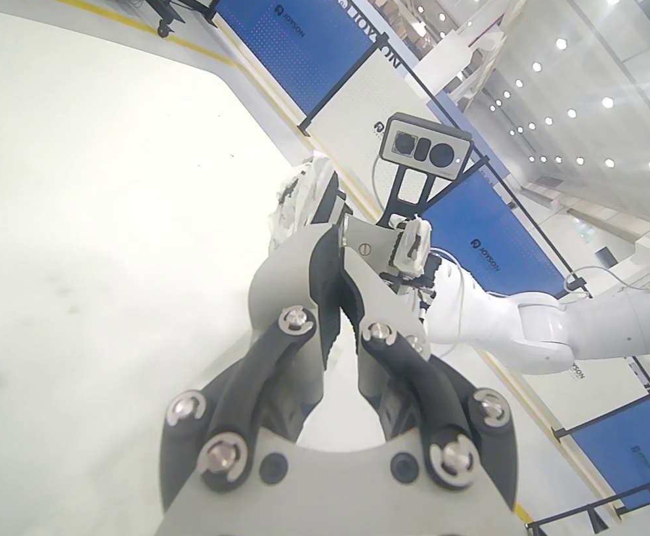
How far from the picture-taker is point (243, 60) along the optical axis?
10.515 ft

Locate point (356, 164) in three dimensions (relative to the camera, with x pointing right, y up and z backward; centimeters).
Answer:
(31.7, 104.8, -313.7)

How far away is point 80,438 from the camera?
0.678 ft

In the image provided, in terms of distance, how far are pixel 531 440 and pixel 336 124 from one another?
3.46 meters

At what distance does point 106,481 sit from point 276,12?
3.76 metres

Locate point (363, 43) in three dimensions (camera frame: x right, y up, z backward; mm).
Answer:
(346, 2062, -2725)

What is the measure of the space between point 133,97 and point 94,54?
81 millimetres

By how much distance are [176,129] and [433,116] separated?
2.83m

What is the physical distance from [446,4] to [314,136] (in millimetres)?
4426

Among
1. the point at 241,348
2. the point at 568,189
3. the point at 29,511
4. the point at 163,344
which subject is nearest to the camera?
the point at 29,511

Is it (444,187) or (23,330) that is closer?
(23,330)

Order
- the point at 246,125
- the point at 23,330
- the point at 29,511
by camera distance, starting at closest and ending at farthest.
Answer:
the point at 29,511 → the point at 23,330 → the point at 246,125

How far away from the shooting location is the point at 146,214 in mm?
346

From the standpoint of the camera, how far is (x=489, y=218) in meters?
2.81

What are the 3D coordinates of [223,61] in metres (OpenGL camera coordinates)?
(-0.930, 1.875, -2.782)

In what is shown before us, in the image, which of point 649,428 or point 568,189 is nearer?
point 649,428

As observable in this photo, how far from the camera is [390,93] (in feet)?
9.13

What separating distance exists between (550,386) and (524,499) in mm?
1727

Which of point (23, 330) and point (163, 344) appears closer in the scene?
point (23, 330)

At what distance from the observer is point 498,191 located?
2.84 m

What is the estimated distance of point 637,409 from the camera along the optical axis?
9.499 feet

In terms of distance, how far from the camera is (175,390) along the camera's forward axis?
268mm

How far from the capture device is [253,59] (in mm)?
3185
